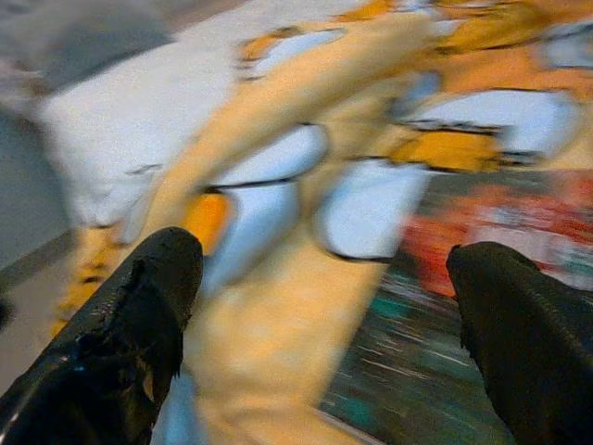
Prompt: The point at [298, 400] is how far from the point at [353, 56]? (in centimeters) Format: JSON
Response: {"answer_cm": 29.4}

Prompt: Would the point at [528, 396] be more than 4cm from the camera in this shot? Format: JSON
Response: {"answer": true}

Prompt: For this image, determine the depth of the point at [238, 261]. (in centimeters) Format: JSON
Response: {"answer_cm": 25.4}

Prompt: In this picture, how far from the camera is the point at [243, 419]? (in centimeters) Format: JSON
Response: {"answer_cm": 19.3}

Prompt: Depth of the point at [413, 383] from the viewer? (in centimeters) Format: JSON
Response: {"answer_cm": 17.3}

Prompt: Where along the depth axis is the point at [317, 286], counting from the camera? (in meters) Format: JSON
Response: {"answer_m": 0.230}

